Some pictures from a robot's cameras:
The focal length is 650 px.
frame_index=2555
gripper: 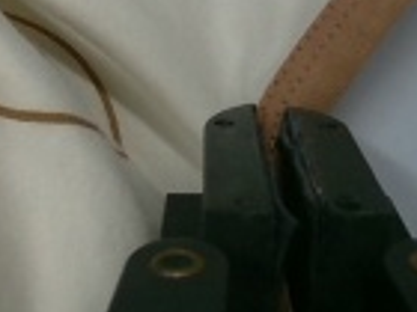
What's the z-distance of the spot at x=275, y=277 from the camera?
78 mm.

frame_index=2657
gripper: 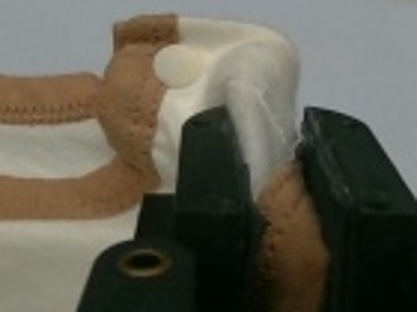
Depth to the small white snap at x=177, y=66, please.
117 mm.

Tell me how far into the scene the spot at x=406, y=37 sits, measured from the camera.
328 mm.

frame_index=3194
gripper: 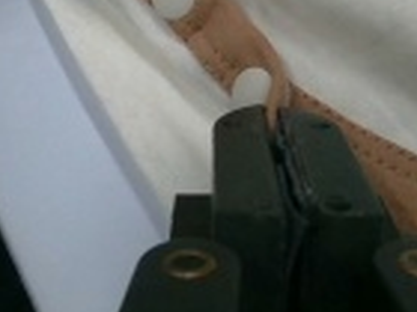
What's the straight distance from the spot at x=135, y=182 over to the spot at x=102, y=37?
31 mm.

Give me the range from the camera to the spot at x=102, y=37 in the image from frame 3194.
118 mm.

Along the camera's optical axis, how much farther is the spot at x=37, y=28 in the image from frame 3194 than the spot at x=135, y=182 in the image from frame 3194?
21 mm.

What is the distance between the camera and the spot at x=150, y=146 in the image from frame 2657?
113 mm.

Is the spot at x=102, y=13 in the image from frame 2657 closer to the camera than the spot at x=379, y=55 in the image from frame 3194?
No.

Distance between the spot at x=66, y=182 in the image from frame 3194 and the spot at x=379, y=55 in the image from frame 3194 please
62 mm.

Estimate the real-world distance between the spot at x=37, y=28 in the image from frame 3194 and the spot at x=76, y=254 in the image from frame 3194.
43 mm.

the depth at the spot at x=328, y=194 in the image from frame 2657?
84 mm.

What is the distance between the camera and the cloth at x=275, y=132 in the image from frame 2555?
99 mm.

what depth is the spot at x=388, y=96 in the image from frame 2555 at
111 mm.

